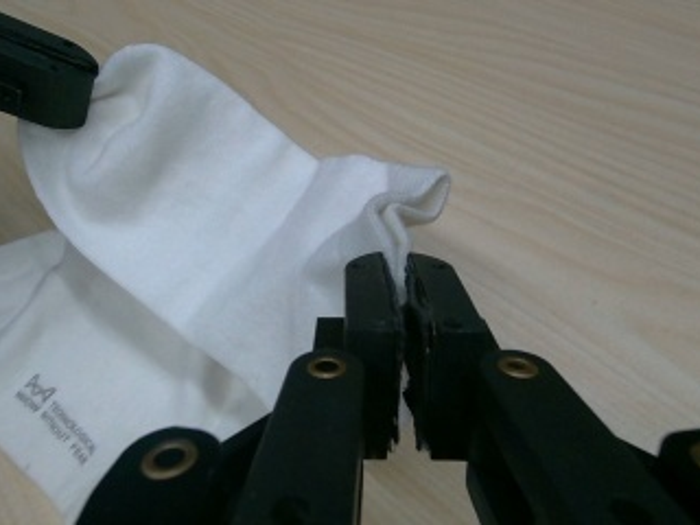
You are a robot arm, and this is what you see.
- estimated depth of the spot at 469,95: 247 mm
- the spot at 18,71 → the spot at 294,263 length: 109 mm
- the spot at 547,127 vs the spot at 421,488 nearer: The spot at 421,488
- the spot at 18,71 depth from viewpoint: 153 mm
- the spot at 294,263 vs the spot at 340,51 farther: The spot at 340,51
